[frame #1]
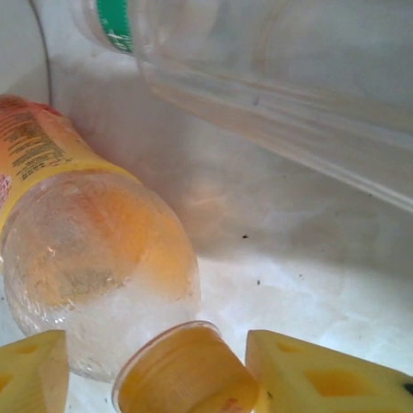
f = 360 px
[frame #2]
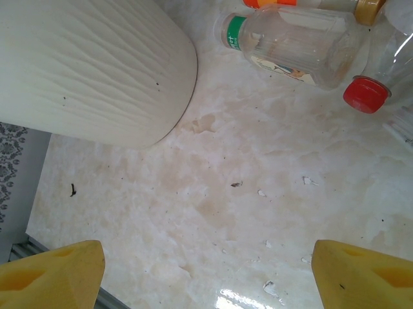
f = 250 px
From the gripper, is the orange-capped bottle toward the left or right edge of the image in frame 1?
left
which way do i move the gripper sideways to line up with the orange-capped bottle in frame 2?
right
